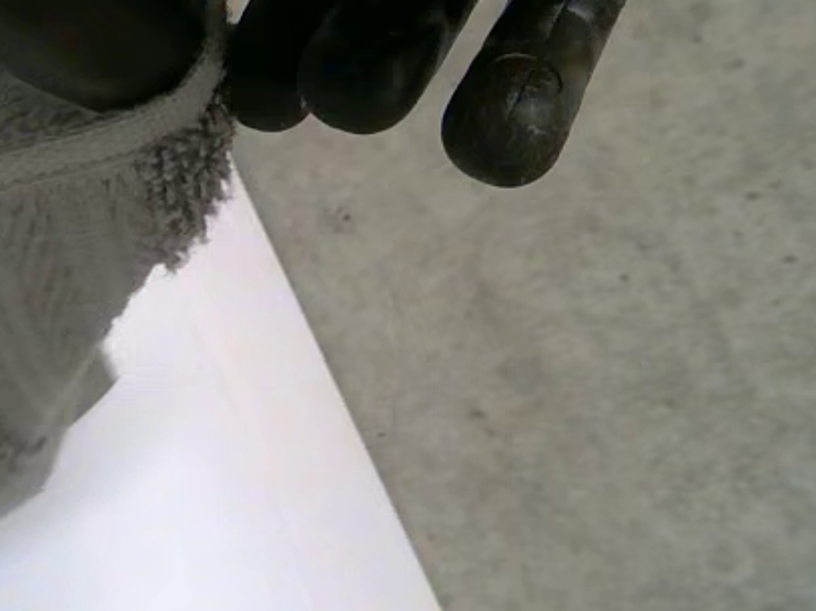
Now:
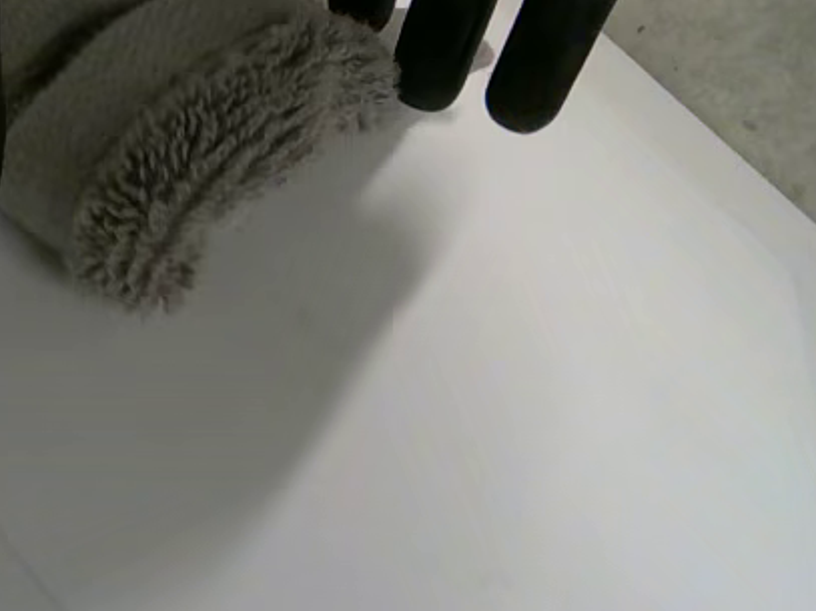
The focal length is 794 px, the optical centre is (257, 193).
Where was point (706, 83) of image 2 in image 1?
[411, 493]
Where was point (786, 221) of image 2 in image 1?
out of view
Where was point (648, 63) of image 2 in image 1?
[378, 460]
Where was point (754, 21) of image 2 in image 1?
[452, 466]
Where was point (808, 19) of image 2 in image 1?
[484, 481]
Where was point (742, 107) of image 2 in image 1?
[428, 522]
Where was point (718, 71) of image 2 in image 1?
[421, 489]
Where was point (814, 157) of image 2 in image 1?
[463, 579]
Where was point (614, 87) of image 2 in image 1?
[327, 487]
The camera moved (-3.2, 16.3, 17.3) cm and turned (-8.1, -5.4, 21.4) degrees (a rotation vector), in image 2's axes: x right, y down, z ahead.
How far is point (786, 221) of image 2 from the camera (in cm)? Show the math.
Same point in image 1: out of view, so can't triangulate
Estimated depth ≈ 46.5 cm
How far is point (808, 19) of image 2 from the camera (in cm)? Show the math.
Same point in image 1: (484, 481)
Lens distortion: too large to triangulate
Estimated depth ≈ 48.8 cm
